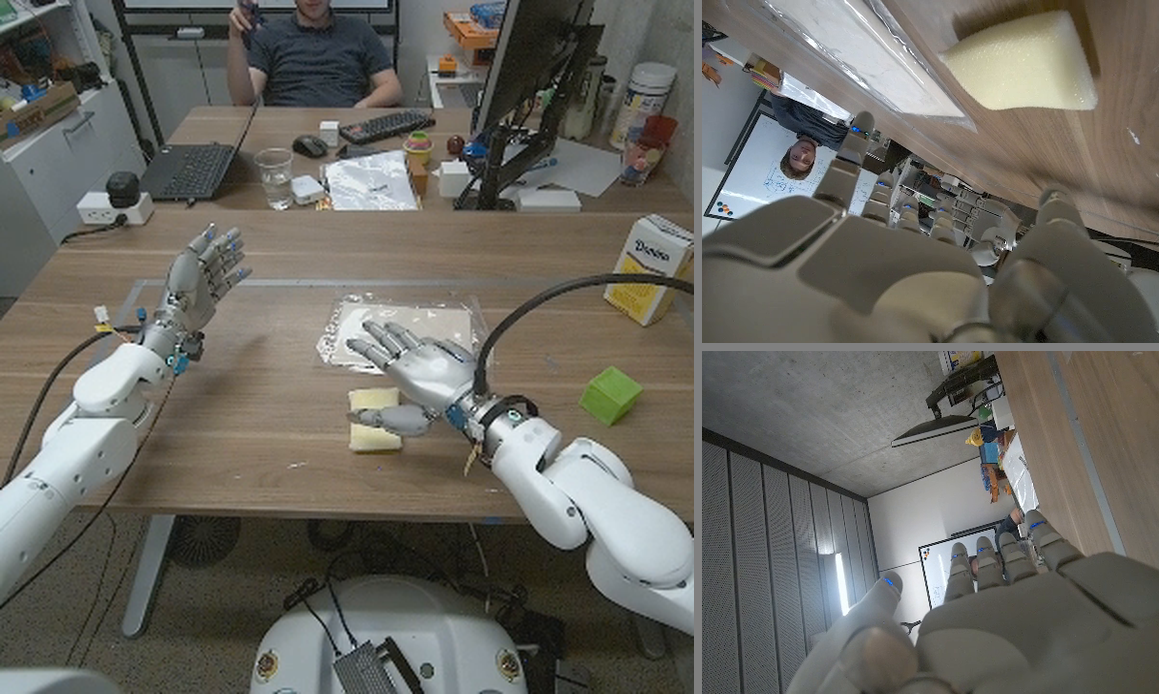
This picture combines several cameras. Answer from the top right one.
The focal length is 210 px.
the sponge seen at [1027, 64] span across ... 61 mm.
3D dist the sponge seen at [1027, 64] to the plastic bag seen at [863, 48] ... 203 mm.
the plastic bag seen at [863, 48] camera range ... 251 mm.
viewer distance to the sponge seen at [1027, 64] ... 138 mm.
